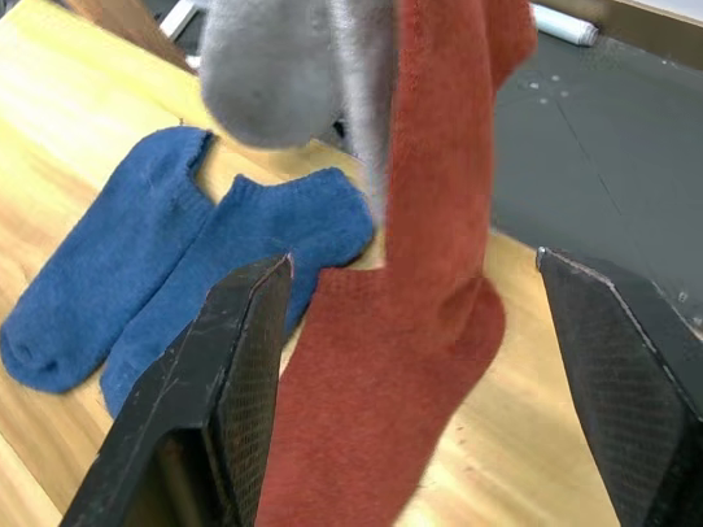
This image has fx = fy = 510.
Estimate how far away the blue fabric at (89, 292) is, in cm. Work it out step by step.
Actual size ≈ 17.6 cm
Edges: (23, 382), (208, 133)
Apparent size = sqrt((208 - 23)^2 + (382 - 133)^2) = 310 px
Depth = focal length * actual size / apparent size = 510 * 17.6 / 310 = 29.0 cm
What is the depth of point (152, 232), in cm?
30.7
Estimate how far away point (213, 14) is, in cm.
20.0
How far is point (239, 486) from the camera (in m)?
0.068
